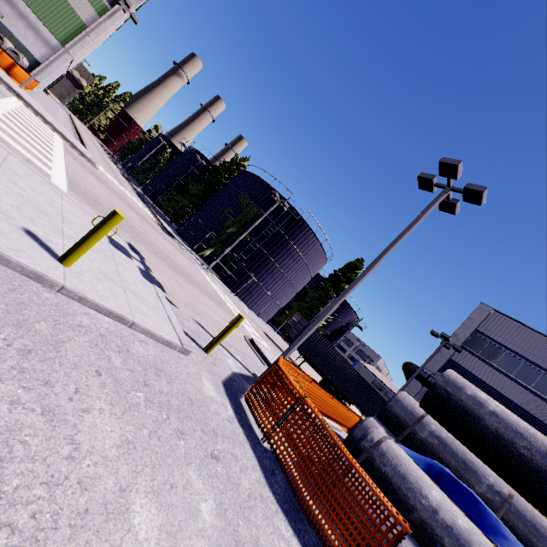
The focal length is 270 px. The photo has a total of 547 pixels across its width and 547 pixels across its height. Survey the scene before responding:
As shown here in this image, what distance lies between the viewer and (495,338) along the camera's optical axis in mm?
21703

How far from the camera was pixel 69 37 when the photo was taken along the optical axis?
2564cm

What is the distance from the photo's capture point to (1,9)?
22.9 m

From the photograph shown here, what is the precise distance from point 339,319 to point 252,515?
4658 cm

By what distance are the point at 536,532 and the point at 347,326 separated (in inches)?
1667

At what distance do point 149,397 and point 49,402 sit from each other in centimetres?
139

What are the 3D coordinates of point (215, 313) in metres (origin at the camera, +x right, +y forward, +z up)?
(-2.85, 13.52, -1.97)

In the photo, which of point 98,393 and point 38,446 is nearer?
point 38,446

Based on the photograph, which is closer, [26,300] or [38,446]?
[38,446]

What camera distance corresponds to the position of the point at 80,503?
2.05 metres

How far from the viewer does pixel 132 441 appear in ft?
9.53

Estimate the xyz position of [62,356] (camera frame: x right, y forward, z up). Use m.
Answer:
(-2.35, 3.05, -0.93)

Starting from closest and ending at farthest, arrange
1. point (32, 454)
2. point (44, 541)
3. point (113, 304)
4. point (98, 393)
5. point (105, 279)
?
point (44, 541) → point (32, 454) → point (98, 393) → point (113, 304) → point (105, 279)

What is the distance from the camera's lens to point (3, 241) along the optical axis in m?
3.58

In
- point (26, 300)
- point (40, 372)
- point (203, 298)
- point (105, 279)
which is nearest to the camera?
point (40, 372)

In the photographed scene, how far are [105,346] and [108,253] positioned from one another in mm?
3563

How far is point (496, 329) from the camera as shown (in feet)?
72.1

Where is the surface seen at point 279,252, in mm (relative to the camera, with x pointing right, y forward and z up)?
(668, 32875, 2517)

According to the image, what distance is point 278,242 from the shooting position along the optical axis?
3262 centimetres

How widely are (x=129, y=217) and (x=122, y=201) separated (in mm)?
4003

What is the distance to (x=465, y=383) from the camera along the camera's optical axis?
217 inches

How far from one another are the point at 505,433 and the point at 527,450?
32 centimetres

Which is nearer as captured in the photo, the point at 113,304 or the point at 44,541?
the point at 44,541
